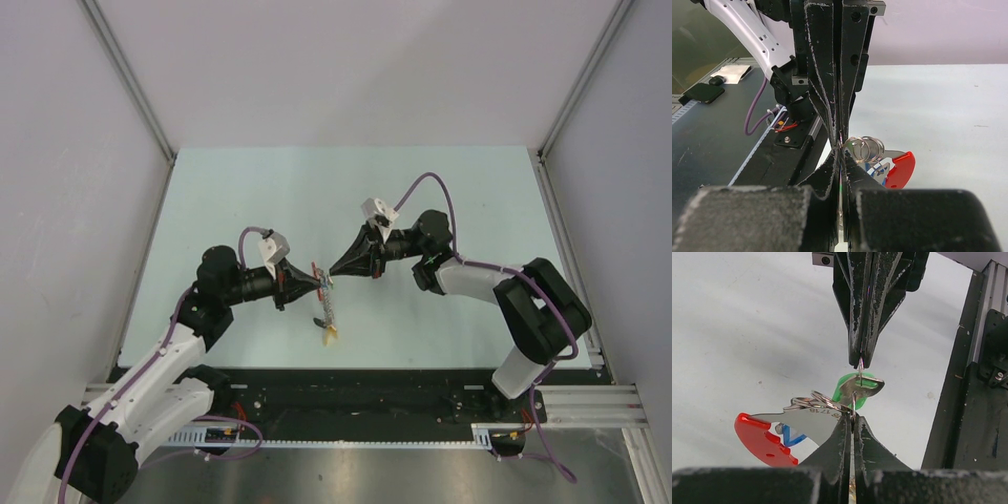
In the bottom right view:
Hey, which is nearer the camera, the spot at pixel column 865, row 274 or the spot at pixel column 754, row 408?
The spot at pixel column 865, row 274.

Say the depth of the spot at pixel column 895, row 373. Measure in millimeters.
425 mm.

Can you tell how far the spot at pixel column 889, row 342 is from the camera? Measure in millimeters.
458 mm.

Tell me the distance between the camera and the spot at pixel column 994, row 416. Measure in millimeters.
409 mm.

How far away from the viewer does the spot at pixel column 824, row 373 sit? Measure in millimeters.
398 mm.

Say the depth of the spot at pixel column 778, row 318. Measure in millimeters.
440 mm.

